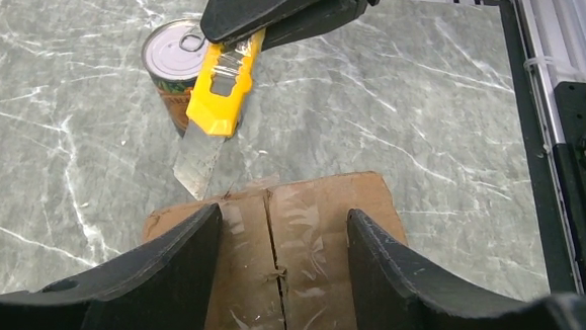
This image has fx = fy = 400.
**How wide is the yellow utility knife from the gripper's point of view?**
2.4 centimeters

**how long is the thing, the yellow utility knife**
4.4 centimeters

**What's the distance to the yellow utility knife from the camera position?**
17.5 centimeters

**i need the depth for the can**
35.1 centimeters

